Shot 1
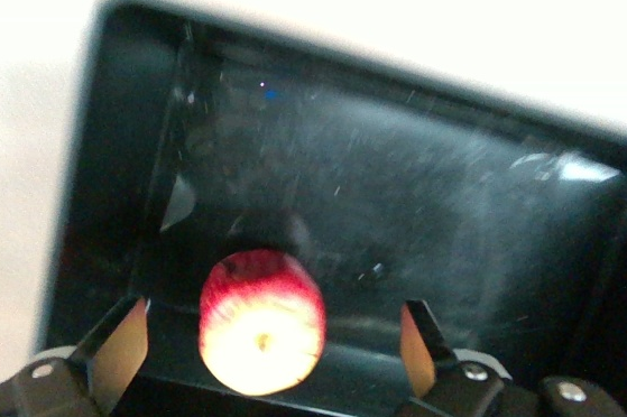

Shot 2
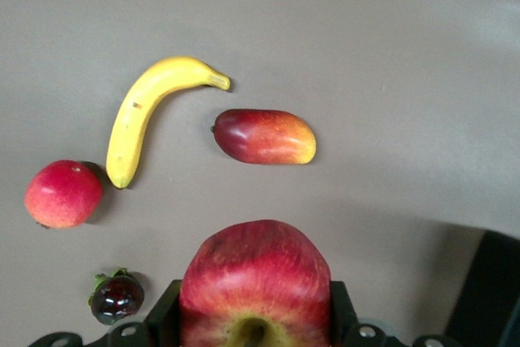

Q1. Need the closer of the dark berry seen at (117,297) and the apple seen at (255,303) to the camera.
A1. the apple

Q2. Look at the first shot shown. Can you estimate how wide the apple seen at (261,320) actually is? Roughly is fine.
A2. roughly 7 centimeters

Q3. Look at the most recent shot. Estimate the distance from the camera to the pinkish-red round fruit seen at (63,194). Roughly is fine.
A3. roughly 38 centimeters

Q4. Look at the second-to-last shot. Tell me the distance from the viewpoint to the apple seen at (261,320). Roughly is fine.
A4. roughly 22 centimeters

